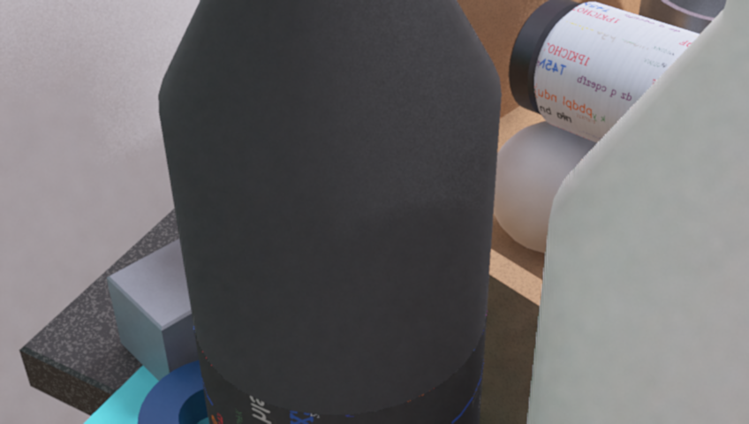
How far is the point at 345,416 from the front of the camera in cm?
31.5

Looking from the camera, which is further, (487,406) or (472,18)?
(472,18)

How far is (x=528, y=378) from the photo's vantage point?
0.420 metres

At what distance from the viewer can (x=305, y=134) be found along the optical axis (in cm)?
26.2

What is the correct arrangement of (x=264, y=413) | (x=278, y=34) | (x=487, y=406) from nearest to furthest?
(x=278, y=34), (x=264, y=413), (x=487, y=406)

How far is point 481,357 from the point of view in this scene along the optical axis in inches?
13.59

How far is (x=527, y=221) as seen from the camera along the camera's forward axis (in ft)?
1.817

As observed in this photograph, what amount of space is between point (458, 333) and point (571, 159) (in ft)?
0.809

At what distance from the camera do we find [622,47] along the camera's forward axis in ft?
1.657

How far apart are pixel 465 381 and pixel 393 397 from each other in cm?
3.0

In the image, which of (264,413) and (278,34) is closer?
(278,34)

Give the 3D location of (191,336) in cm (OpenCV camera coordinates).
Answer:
(-8.1, 5.5, 51.0)

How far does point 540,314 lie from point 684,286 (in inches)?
2.10

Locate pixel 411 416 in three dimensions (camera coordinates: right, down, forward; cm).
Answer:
(1.0, 5.7, 32.2)

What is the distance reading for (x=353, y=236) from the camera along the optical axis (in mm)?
273

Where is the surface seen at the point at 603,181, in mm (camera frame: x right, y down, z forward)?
(47, -6, 238)

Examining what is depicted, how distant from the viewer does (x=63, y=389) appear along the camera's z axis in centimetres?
55.0

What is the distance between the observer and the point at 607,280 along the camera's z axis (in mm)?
231

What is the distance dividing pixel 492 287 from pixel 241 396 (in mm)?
120

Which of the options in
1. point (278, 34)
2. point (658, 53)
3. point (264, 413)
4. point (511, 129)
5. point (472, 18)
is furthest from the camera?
point (511, 129)

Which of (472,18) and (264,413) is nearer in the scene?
(264,413)

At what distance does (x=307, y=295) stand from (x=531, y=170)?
0.922 feet

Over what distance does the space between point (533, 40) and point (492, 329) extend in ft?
0.551
